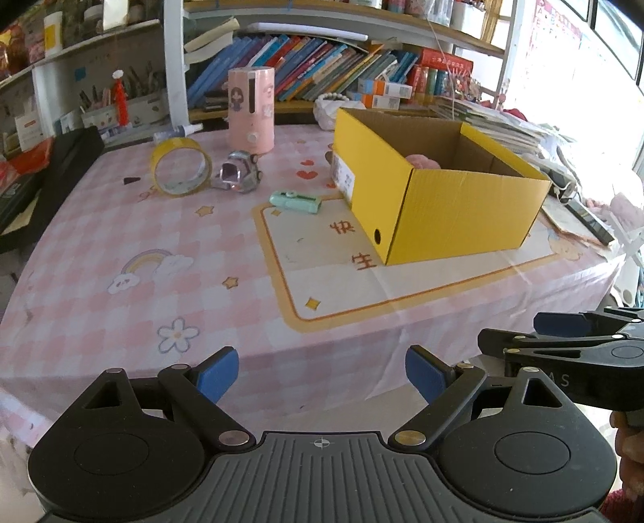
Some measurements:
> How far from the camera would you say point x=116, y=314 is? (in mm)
~243 millimetres
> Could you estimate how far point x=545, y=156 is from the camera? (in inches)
~24.8 inches
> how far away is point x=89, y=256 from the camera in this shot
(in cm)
~29.4 centimetres
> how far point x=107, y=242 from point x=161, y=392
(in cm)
~33.4 centimetres
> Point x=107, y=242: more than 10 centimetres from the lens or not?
Yep
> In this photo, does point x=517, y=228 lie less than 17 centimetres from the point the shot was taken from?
Nope
